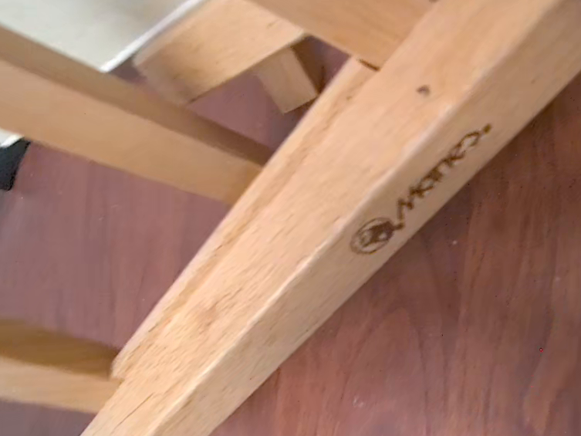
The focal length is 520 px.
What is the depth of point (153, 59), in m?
0.15
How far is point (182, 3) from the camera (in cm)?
13.9
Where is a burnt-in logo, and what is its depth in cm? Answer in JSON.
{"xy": [373, 235], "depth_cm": 11.9}
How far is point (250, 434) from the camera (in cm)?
19.4
